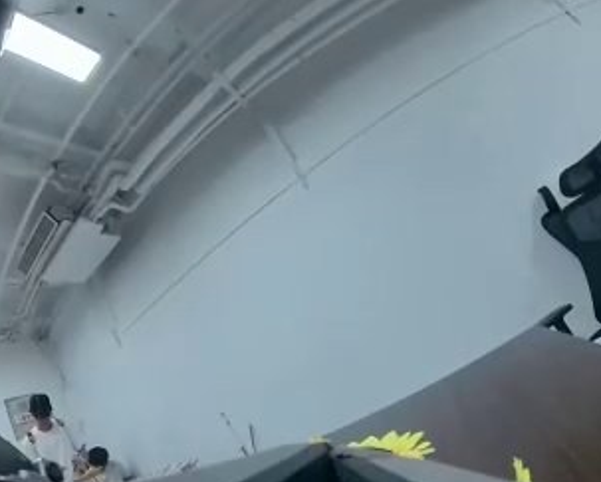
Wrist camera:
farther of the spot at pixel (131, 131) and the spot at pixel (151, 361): The spot at pixel (151, 361).
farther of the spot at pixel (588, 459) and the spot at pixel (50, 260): The spot at pixel (50, 260).
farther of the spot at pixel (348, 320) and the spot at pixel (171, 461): The spot at pixel (171, 461).
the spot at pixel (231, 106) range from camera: 6.8ft.
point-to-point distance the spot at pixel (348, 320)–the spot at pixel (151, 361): 6.5ft.
